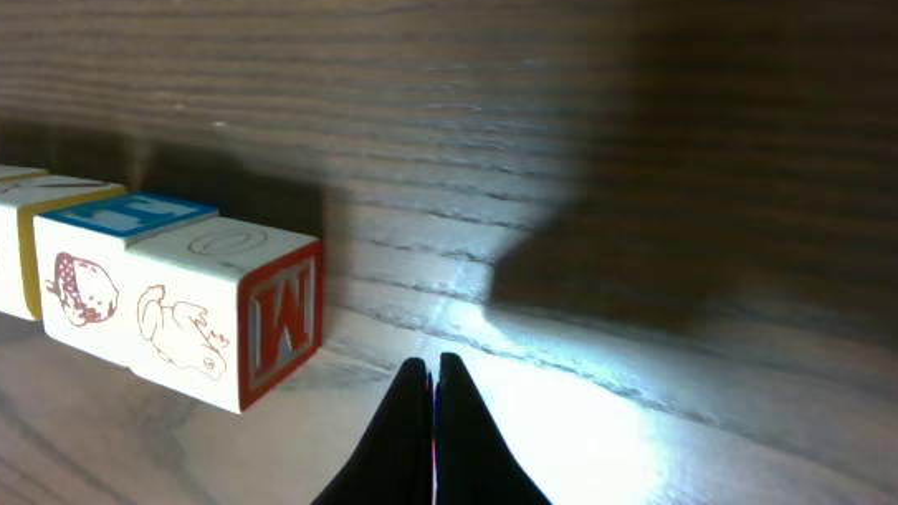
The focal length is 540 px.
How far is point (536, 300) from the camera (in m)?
0.109
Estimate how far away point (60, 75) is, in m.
0.149
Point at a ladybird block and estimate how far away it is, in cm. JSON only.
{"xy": [88, 232], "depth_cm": 11.3}
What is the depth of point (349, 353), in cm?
13.0
